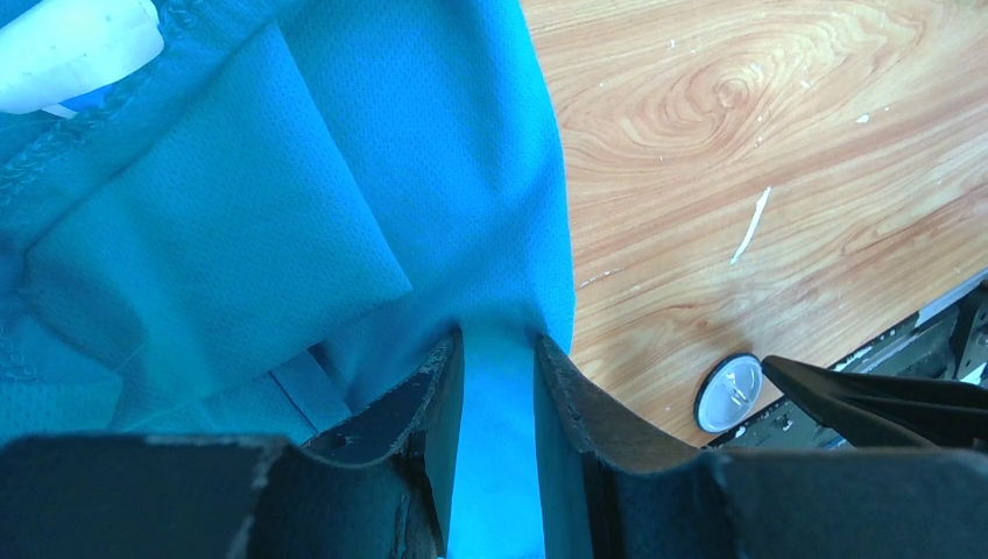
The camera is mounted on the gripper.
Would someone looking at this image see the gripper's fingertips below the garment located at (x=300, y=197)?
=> yes
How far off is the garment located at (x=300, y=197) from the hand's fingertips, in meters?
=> 0.07m
